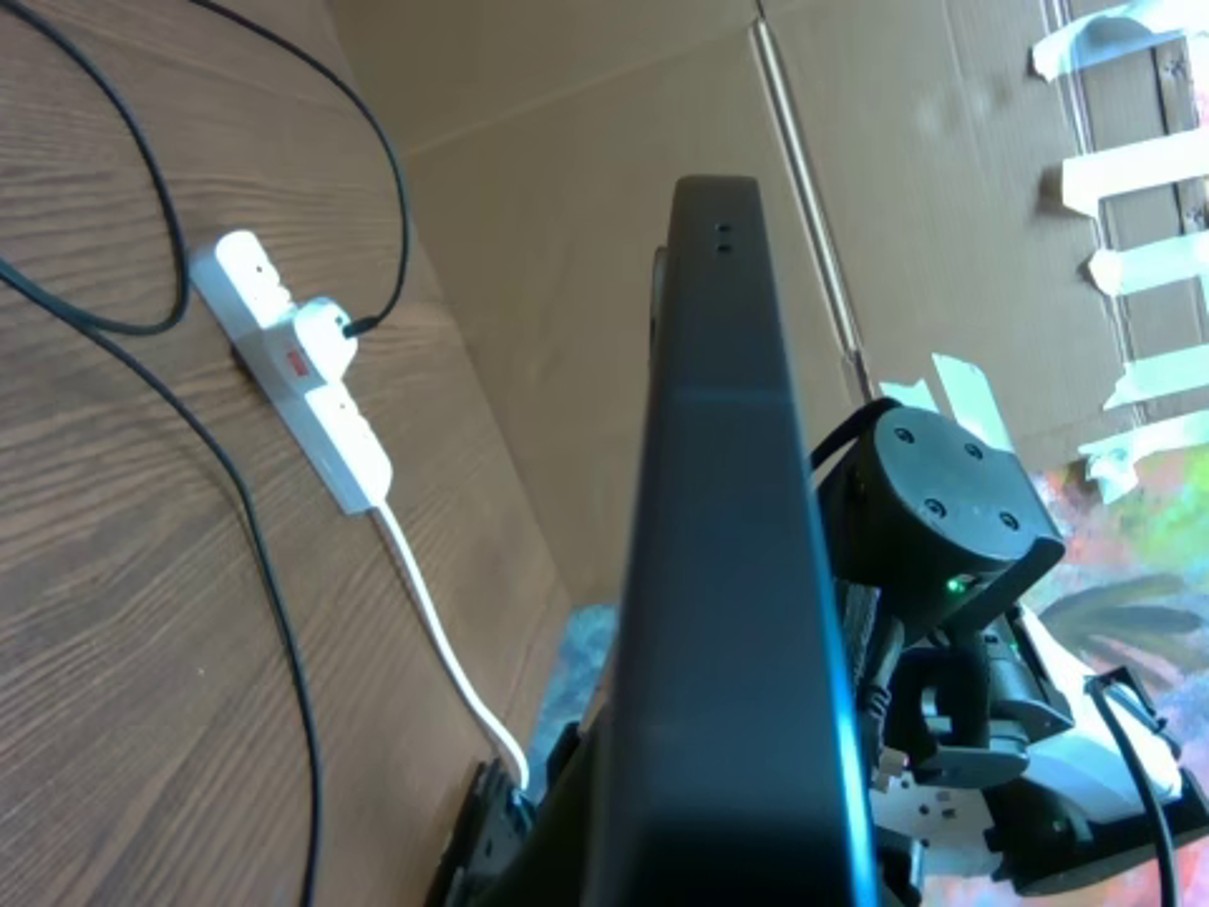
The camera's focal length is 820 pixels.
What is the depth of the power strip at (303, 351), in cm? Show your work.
True span ≈ 19.9 cm
Edges: (227, 237), (390, 480)
Span in pixels = √((390 - 227)² + (480 - 237)²) = 293 px
Depth = focal length × true span / span in pixels = 820 × 19.9 / 293 = 55.7 cm
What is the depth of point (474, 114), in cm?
91.7
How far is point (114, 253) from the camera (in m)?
0.446
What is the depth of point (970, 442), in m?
0.261
